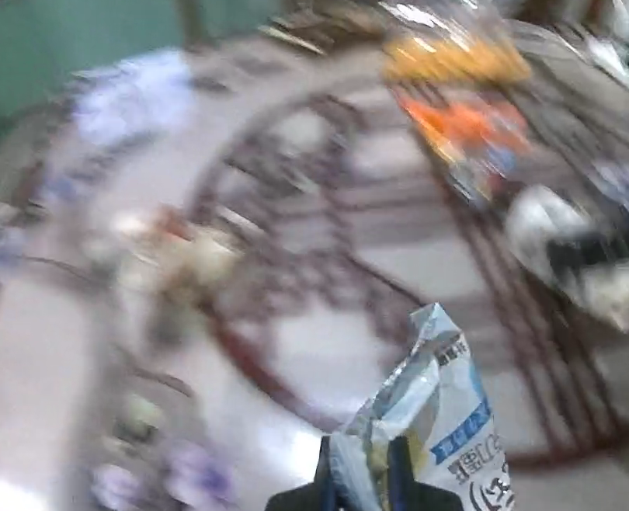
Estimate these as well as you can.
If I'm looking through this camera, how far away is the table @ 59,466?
23.4 cm
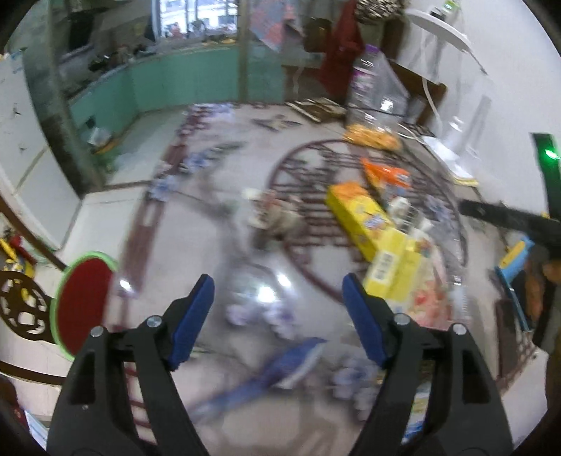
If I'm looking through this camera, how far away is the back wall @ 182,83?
190.3 cm
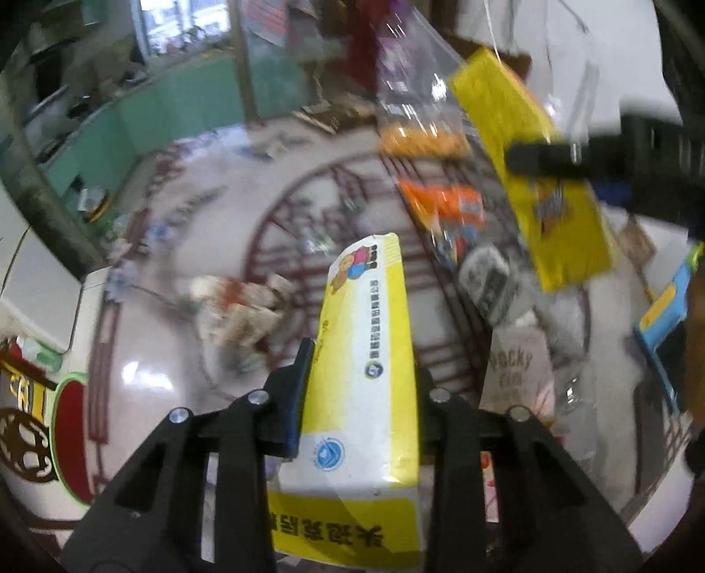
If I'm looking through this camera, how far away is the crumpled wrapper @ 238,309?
20.0 cm
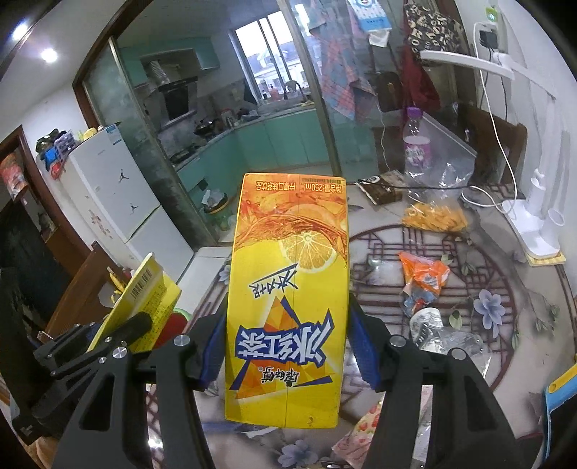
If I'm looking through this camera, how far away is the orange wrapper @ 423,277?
29.4 cm
